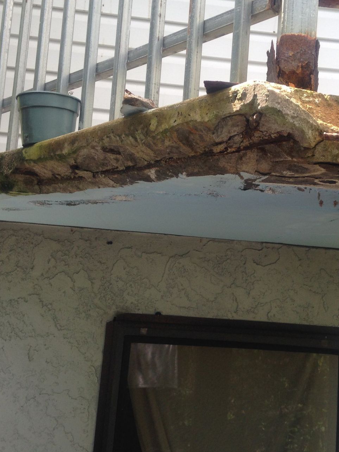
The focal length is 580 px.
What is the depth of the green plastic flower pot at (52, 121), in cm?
205.1
